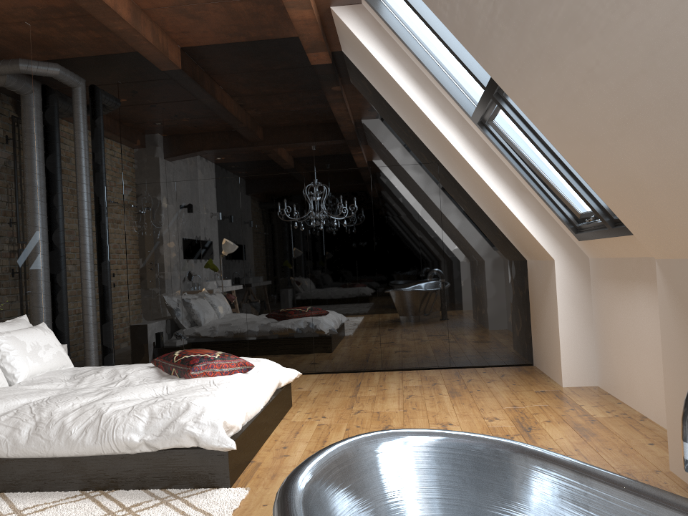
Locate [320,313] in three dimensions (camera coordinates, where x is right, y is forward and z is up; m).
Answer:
(-0.23, 6.29, -0.55)

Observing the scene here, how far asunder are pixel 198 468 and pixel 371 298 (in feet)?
11.0

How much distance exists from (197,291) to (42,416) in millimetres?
3175

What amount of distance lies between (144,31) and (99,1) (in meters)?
0.76

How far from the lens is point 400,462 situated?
1.67 m

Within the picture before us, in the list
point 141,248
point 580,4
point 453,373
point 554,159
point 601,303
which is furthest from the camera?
point 141,248

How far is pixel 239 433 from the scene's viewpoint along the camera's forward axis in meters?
3.35

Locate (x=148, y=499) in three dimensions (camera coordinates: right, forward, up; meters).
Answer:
(-0.91, 2.96, -1.13)

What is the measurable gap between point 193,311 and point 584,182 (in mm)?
4026

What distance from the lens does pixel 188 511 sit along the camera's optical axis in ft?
9.18

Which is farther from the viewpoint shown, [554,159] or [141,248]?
[141,248]

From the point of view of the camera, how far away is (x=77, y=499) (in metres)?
3.02

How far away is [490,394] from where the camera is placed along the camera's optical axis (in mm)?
4889

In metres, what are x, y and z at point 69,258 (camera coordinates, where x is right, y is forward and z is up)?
(-2.84, 6.52, -0.01)

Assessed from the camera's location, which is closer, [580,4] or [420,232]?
[580,4]

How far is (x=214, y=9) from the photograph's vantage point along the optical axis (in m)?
5.55

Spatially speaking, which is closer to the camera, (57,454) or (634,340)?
(57,454)

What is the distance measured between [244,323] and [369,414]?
2274 millimetres

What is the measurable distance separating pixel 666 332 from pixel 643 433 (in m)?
0.97

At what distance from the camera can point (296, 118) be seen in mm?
6319

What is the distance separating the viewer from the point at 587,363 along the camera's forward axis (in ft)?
16.4

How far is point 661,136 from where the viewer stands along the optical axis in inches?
83.5

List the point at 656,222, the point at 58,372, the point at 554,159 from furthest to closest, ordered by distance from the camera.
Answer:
the point at 58,372
the point at 554,159
the point at 656,222
